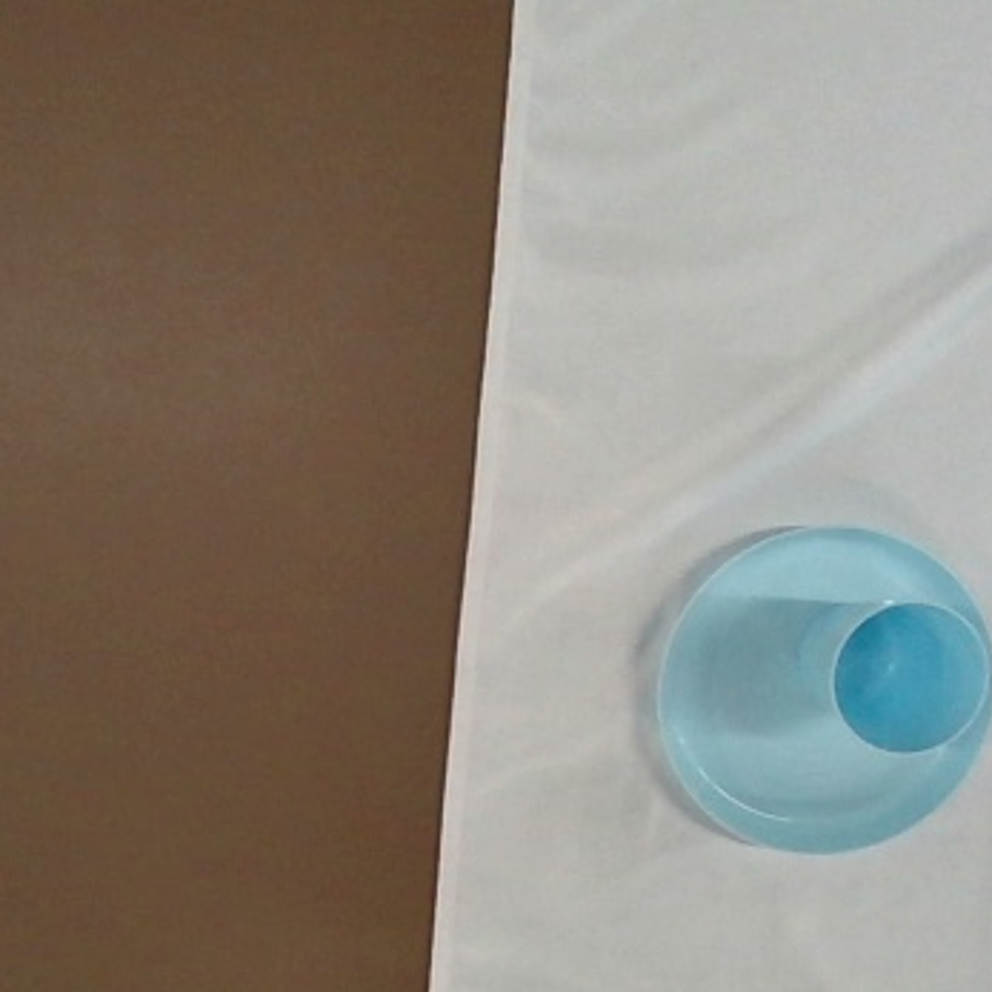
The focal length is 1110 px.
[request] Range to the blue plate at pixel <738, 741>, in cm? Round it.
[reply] About 63 cm.
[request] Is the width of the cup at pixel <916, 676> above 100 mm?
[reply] Nope
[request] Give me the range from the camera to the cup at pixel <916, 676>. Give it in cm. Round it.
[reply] Roughly 58 cm from the viewpoint.
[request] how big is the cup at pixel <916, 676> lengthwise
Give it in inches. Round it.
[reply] close to 5 in
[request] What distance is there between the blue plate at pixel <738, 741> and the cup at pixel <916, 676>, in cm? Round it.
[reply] Straight line: 10 cm.
